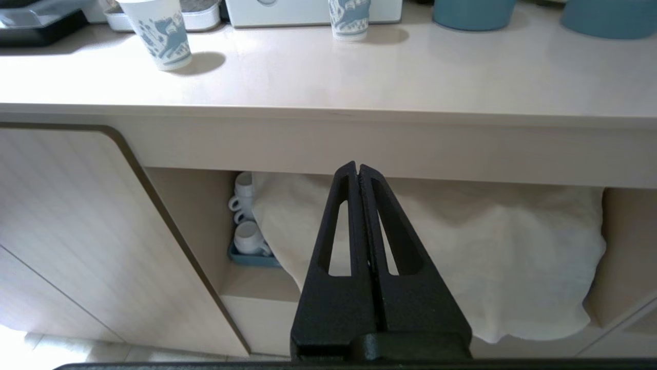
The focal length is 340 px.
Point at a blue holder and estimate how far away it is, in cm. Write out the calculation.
Position in the image: (462, 14)
Opposite edges: (433, 15), (511, 15)
Span in pixels = 511 - 433 = 78 px
Actual span ≈ 11.2 cm
Distance from the camera = focal length · actual span / span in pixels = 340 · 11.2 / 78 = 48.8 cm
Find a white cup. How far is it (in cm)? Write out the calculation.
Position in the image: (249, 239)
Opposite edges: (240, 224), (256, 254)
Span in pixels = √((256 - 240)² + (254 - 224)²) = 34 px
Actual span ≈ 7.9 cm
Distance from the camera = focal length · actual span / span in pixels = 340 · 7.9 / 34 = 79.0 cm
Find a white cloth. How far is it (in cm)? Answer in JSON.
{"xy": [511, 239], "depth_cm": 62.4}
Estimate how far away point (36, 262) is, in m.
0.715
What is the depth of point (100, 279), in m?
0.736
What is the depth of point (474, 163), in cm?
39.8
